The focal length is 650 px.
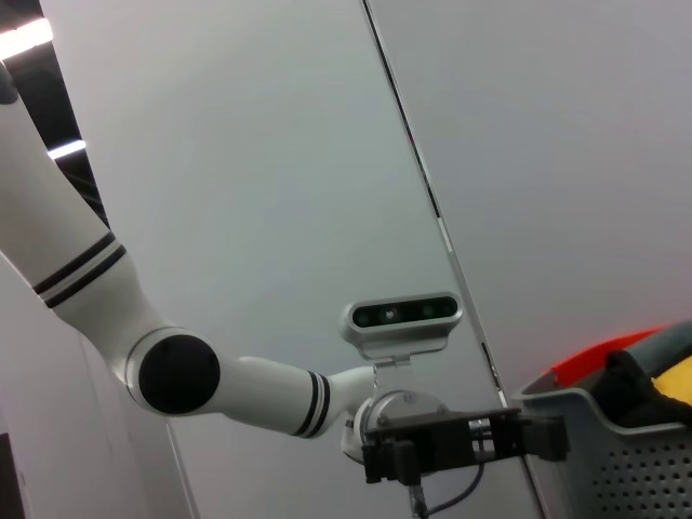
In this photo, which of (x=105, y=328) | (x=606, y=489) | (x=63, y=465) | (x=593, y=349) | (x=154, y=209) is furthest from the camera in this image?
(x=63, y=465)

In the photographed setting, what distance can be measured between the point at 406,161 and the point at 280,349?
0.857 ft

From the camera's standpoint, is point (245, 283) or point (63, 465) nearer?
point (245, 283)

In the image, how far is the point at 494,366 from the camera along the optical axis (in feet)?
2.371

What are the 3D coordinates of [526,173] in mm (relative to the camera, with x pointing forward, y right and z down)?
(728, 191, -97)

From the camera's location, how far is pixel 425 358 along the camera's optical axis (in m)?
0.729

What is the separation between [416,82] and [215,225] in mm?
288

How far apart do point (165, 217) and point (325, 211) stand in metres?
0.199

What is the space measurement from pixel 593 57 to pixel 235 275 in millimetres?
471

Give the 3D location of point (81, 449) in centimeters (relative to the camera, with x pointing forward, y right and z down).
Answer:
(122.2, -50.2, 34.8)

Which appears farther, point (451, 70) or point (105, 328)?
point (451, 70)

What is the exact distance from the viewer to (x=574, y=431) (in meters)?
0.506

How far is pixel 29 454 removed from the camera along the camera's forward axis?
1.240 metres

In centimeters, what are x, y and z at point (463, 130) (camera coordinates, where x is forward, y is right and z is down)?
(73.5, 12.3, -14.7)

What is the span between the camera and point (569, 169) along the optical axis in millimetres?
724

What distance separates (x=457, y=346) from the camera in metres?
0.727

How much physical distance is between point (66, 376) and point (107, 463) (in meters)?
0.186

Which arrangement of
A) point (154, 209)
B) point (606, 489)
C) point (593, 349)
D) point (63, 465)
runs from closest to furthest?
1. point (606, 489)
2. point (593, 349)
3. point (154, 209)
4. point (63, 465)

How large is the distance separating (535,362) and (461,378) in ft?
0.272

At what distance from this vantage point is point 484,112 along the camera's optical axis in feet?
2.403

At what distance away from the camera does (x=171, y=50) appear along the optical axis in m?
0.777

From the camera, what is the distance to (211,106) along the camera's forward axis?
2.566ft

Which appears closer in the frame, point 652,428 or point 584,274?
point 652,428
